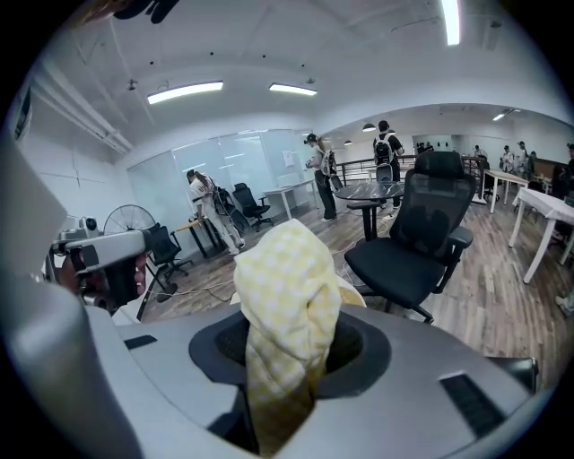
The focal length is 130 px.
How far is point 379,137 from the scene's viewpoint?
2.023m

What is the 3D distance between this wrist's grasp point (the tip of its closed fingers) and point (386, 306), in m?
1.127

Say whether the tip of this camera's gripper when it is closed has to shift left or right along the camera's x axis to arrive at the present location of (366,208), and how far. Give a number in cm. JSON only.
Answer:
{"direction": "right", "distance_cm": 56.7}

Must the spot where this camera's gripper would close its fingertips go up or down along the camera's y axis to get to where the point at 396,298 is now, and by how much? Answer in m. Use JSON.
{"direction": "down", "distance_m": 0.276}

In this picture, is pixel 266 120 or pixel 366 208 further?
pixel 266 120

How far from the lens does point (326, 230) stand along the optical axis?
245.1cm

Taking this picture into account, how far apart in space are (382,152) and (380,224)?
4.667 feet

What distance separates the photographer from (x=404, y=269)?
64.8 cm

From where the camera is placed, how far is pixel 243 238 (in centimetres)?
321.1

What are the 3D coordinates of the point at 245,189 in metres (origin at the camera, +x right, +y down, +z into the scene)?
(-1.141, -1.181, 3.531)

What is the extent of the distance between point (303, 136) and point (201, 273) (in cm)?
539.3

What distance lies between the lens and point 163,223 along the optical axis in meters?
2.639

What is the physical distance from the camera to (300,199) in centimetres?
471.4

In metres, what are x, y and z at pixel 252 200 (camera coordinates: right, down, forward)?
(-0.940, -0.880, 3.576)

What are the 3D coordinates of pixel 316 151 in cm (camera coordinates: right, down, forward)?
(60.5, -166.7, 251.9)

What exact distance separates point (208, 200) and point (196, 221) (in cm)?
59.3

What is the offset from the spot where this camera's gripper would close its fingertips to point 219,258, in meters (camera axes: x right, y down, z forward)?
(-1.341, 0.469, 2.405)

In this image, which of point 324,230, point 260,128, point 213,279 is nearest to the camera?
point 213,279

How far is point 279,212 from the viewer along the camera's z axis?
14.315 ft

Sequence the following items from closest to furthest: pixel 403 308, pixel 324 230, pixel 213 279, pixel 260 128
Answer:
1. pixel 403 308
2. pixel 213 279
3. pixel 324 230
4. pixel 260 128

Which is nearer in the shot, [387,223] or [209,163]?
[387,223]

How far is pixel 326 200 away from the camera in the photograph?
2.794m

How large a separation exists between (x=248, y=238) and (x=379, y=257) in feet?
8.907

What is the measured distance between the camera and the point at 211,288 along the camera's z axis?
1.706 m

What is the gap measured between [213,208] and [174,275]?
1.698 meters

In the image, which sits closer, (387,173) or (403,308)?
(403,308)

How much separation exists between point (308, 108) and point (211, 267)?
248.40 inches
